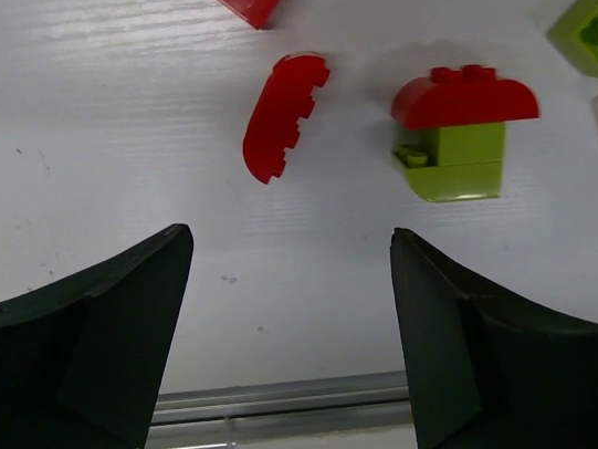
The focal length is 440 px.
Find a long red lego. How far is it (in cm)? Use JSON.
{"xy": [469, 95], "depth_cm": 19.5}
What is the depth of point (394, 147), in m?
0.234
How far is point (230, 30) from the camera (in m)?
0.209
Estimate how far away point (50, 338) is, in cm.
7.1
